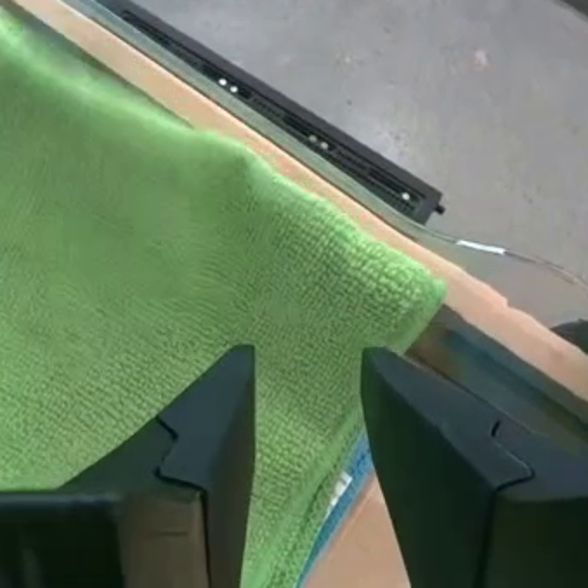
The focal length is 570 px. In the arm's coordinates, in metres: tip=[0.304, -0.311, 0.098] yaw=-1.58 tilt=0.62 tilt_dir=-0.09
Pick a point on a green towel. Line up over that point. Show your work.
Green towel: at (7, 248)
Spot straight below the gripper: (296, 385)
Gap right in the image ≈ -0.088 m
Gap up in the image ≈ 0.042 m
Image right, in the arm's axes = (cos(yaw), sin(yaw)) = (cos(-1.58), sin(-1.58)) = (-0.009, -1.000)
Image up, in the arm's axes = (-sin(yaw), cos(yaw)) = (1.000, -0.009)
Move = gap right × image right + gap up × image up = -0.088 × (-0.009, -1.000) + 0.042 × (1.000, -0.009) = (0.043, 0.088) m
Target = tip + move = (0.304, -0.311) + (0.043, 0.088) = (0.347, -0.223) m
Distance to move = √(0.043² + 0.088²) = 0.098 m
Lined up to begin with (within 0.02 m)? 0.098 ≥ 0.02, so no
